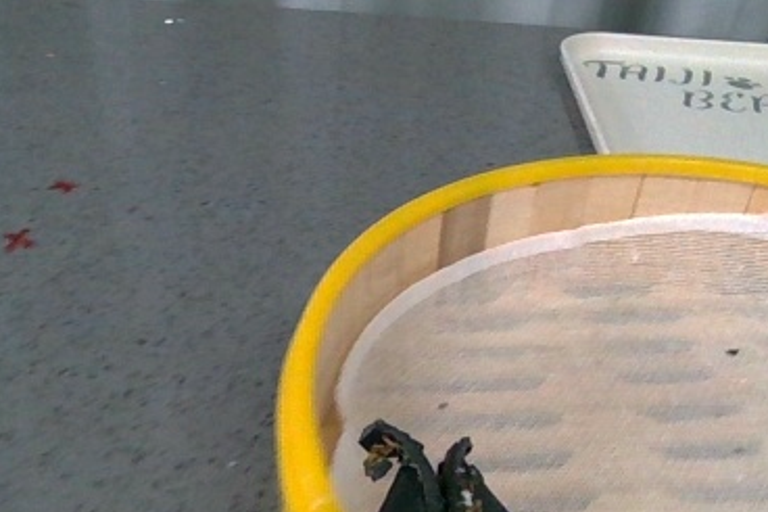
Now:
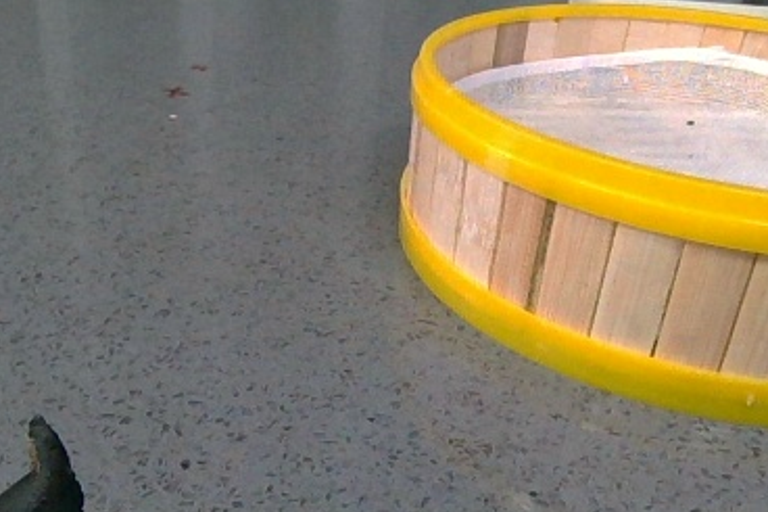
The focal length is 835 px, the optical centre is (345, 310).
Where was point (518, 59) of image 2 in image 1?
[477, 246]
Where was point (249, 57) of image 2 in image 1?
[139, 155]
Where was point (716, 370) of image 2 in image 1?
out of view
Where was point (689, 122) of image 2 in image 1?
[731, 349]
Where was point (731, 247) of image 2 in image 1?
out of view
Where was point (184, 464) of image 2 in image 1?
out of view
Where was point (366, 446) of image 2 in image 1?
out of view
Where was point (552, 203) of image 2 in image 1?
out of view
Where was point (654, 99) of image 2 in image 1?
[677, 294]
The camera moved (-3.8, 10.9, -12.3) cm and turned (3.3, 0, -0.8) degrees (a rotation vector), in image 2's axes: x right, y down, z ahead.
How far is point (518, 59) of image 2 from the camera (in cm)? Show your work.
Same point in image 1: (477, 246)
Lens distortion: small
Without the rotation = (477, 246) rotated by (-3.3, 0, 0.8) degrees = (477, 296)
Shift in y = 296 − 59 = 237 px
Pixels from centre = 296 − 310 = -14 px
Depth = (focal length × move down − pixels from centre × move ahead) ÷ shift = (835 × 10.9 − (-14) × (-12.3)) ÷ 237 = (9101.5 − 172.2) ÷ 237 = 8929.3 ÷ 237 = 37.7 cm
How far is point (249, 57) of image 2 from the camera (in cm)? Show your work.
Same point in image 1: (139, 155)
Lens distortion: small
Without the rotation = (139, 155) rotated by (-3.3, 0, 0.8) degrees = (143, 201)
Shift in y = 201 − 57 = 144 px
Pixels from centre = 201 − 310 = -109 px
Depth = (focal length × move down − pixels from centre × move ahead) ÷ shift = (835 × 10.9 − (-109) × (-12.3)) ÷ 144 = (9101.5 − 1340.7) ÷ 144 = 7760.8 ÷ 144 = 53.9 cm
